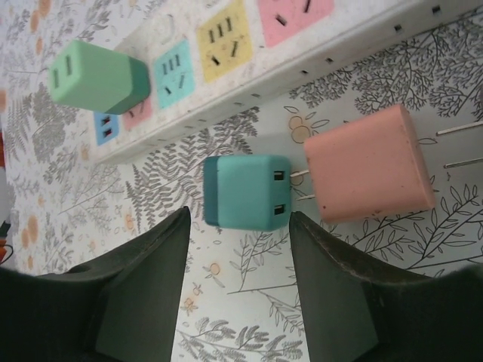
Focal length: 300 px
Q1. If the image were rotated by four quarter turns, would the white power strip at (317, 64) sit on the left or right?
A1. right

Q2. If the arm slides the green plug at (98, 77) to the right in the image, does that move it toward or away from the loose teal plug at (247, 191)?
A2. toward

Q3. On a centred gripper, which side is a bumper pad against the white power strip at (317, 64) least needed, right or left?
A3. left

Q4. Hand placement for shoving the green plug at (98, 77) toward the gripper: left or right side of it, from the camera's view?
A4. left

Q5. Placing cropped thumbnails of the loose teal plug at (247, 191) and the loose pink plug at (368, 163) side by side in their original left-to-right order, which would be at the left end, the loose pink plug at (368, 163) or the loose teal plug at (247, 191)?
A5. the loose teal plug

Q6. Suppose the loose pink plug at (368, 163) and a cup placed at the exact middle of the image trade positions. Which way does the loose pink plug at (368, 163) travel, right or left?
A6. left

